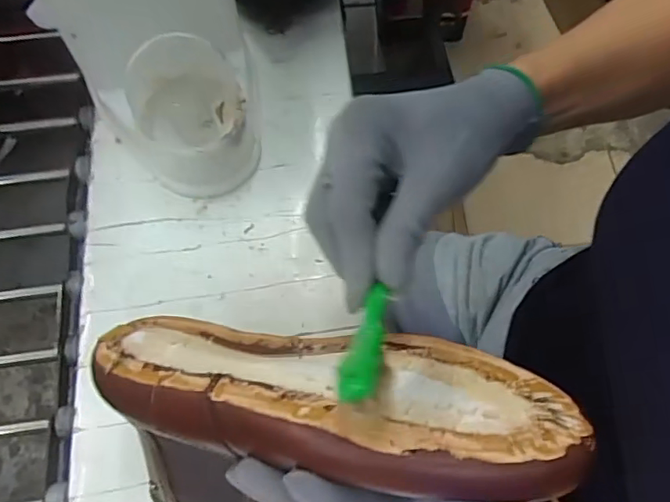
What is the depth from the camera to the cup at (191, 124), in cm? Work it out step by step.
Opposite edges: (191, 34), (193, 197)
Real size parallel to the image plane: about 13.0 cm
Size in the image = sqrt((193 - 191)^2 + (197 - 34)^2) = 163 px
Focal length: about 550 px
Distance from the camera = focal length * real size / size in the image = 550 * 13.0 / 163 = 43.9 cm
